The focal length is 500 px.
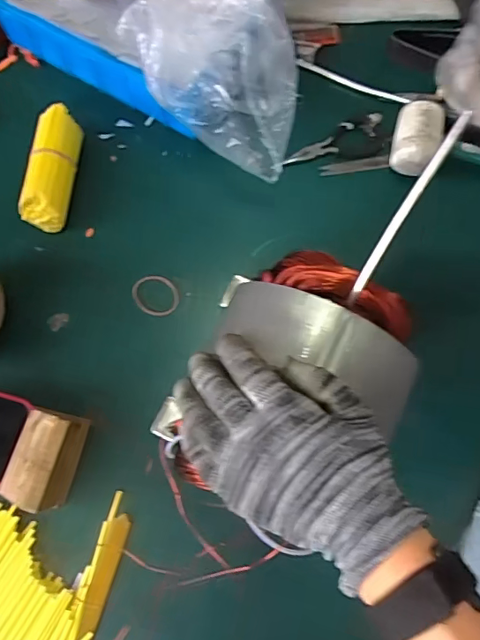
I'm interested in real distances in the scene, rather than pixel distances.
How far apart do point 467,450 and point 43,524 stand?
1.370 ft

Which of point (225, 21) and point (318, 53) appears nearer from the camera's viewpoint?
point (225, 21)

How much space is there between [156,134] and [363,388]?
1.308ft

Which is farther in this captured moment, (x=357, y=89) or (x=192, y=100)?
(x=357, y=89)

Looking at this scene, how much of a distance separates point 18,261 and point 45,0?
269mm

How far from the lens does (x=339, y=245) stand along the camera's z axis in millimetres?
548

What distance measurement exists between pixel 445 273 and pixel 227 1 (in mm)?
353

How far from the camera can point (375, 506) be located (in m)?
0.276

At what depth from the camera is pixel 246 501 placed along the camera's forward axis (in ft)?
0.938

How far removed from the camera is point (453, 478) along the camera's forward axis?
488 mm

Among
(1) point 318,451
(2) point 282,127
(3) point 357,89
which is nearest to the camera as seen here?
(1) point 318,451

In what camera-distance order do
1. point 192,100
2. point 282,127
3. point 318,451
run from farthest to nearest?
point 282,127
point 192,100
point 318,451

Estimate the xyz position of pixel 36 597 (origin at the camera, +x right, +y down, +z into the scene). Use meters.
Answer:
(-0.181, 0.247, 0.442)

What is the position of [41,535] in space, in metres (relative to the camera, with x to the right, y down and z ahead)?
(-0.186, 0.203, 0.466)

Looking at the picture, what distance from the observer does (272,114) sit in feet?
1.696

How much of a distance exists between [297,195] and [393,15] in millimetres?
263

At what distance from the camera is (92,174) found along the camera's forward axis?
55.9 cm

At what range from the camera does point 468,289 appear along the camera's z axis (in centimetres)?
51.3

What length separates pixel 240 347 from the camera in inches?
12.26

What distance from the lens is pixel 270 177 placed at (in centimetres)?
51.5

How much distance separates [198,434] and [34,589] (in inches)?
10.77

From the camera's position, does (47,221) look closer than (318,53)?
Yes

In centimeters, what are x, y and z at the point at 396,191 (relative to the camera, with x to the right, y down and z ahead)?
(17.3, -14.2, 54.8)
